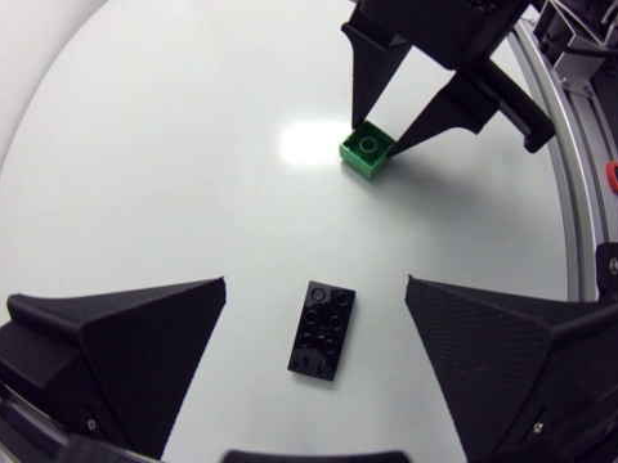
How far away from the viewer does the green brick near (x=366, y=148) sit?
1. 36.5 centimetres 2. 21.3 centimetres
2.
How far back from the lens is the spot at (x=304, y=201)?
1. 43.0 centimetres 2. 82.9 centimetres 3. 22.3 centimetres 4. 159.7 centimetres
3.
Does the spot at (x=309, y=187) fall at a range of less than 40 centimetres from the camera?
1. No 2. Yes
2.
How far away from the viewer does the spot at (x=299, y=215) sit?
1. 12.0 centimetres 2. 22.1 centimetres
2.
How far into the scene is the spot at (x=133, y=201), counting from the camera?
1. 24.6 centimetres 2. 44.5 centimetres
1.
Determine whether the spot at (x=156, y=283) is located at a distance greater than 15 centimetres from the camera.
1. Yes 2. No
1.
